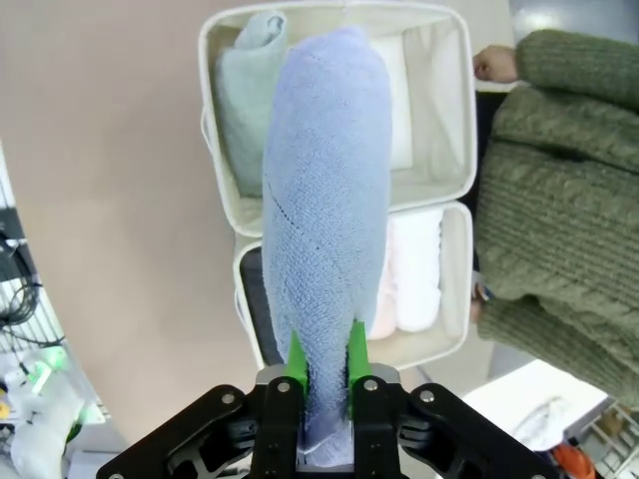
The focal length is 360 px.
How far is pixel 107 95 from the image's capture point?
14.75 inches

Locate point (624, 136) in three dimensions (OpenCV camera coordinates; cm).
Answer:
(37.2, -13.6, 31.2)

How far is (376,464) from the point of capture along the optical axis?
0.237 feet

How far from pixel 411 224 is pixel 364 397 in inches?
14.98

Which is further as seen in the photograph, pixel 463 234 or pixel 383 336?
pixel 383 336

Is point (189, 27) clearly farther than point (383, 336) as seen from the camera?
No

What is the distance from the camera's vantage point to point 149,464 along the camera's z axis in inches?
2.77

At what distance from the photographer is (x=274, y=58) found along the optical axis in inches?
9.90

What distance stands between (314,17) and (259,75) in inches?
4.06

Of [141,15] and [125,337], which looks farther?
[125,337]

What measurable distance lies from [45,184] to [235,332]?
36.3cm

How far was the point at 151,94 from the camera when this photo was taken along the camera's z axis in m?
0.391

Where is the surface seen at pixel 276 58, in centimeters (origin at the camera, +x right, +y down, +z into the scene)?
(-3.4, -14.6, 25.2)

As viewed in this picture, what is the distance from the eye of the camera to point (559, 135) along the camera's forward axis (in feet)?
1.298

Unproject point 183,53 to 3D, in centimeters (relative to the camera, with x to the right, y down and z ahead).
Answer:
(-17.0, -24.1, 38.3)

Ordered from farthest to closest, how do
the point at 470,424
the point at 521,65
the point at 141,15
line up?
the point at 521,65, the point at 141,15, the point at 470,424

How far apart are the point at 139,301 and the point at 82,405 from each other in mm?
445

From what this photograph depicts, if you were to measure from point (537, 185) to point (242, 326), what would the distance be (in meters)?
0.477

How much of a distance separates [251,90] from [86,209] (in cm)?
29.7

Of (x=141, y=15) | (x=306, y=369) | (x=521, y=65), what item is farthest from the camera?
(x=521, y=65)

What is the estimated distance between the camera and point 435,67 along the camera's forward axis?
0.385m

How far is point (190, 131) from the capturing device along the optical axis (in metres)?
0.422

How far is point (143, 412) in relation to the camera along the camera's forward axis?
1.829 feet
